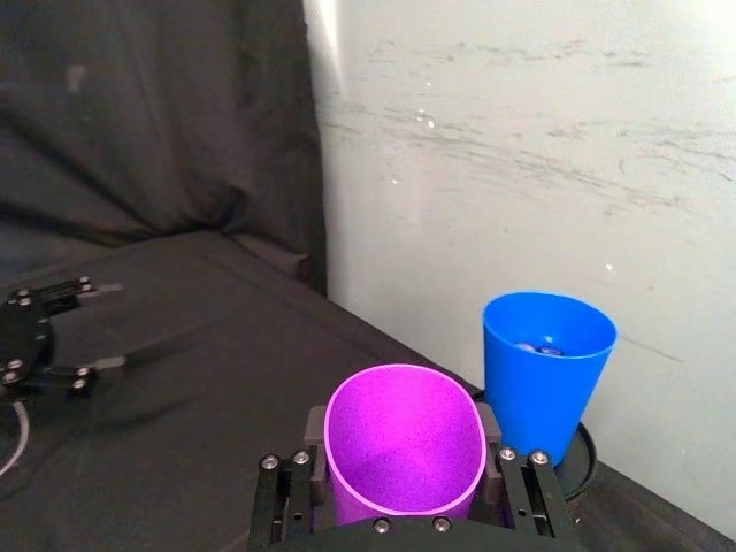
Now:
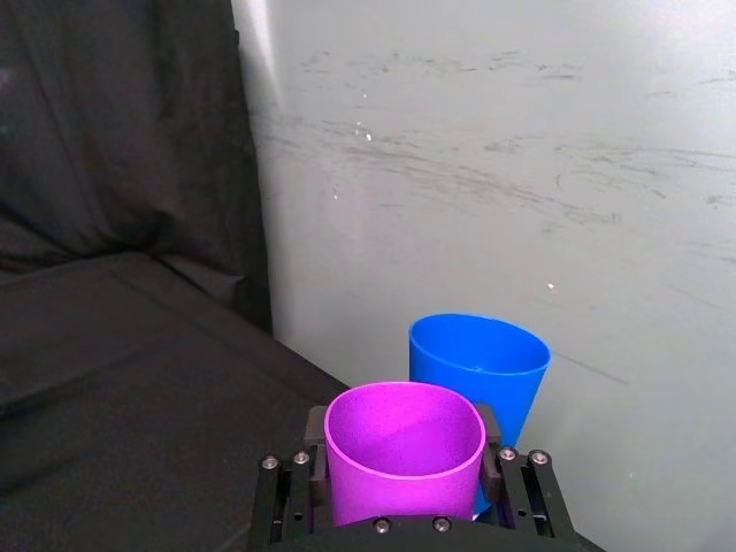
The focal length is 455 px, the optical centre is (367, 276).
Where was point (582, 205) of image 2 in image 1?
[644, 188]
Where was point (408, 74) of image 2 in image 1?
[474, 62]
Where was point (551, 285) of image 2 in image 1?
[609, 266]
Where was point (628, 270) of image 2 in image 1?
[689, 252]
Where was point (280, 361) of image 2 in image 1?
[353, 329]
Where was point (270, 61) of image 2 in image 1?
[335, 52]
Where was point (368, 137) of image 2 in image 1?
[430, 124]
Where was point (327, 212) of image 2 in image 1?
[386, 195]
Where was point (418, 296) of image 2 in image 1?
[474, 276]
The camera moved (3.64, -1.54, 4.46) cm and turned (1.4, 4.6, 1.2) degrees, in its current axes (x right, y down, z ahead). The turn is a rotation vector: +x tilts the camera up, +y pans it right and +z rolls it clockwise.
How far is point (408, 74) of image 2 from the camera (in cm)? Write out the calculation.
Match in image 1: (474, 62)
Lens distortion: small
Corrected for the turn = (474, 62) rotated by (-1.4, -4.6, -1.2) degrees = (431, 77)
Disparity in x = 431 - 408 = 23 px
Pixels from centre = 431 - 367 = 64 px
Depth = (focal length * move right - pixels from centre * move ahead) / disparity = (455 * 3.64 - 64 * 4.46) / 23 = (1656.2 - 285.44) / 23 = 1370.76 / 23 = 59.6 cm
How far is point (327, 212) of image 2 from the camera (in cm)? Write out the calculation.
Match in image 1: (386, 195)
Lens distortion: small
Corrected for the turn = (386, 195) rotated by (-1.4, -4.6, -1.2) degrees = (348, 206)
Disparity in x = 348 - 327 = 21 px
Pixels from centre = 348 - 367 = -19 px
Depth = (focal length * move right - pixels from centre * move ahead) / disparity = (455 * 3.64 - (-19) * 4.46) / 21 = (1656.2 - (-84.74)) / 21 = 1740.94 / 21 = 82.9 cm
